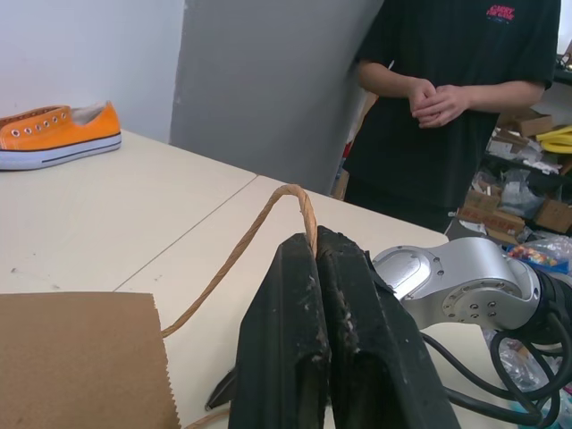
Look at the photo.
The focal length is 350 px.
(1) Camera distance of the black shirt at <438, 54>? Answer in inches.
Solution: About 33.8 inches.
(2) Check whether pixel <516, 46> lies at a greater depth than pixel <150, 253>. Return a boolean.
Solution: True
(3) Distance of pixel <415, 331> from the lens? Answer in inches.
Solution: About 2.5 inches.
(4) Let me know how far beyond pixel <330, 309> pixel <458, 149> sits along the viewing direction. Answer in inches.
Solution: About 33.0 inches.
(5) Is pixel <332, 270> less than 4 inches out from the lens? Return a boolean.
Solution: True
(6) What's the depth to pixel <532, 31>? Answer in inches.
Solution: About 32.7 inches.
